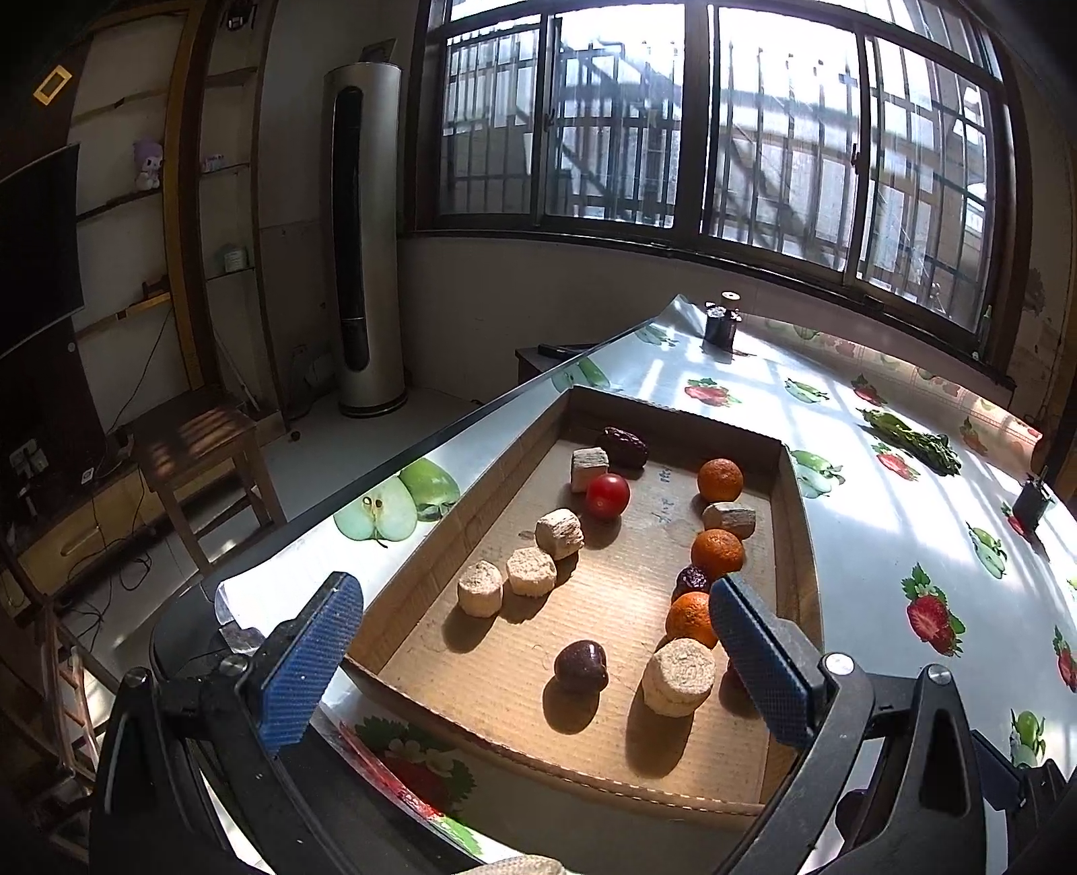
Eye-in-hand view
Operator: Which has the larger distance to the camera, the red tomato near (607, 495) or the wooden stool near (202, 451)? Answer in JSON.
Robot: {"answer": "wooden stool"}
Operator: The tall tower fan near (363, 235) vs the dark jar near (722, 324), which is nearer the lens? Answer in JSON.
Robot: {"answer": "dark jar"}
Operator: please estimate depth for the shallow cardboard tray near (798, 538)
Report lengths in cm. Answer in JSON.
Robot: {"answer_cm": 22.7}
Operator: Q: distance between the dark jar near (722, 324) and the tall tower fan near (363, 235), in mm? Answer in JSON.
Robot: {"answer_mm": 1507}
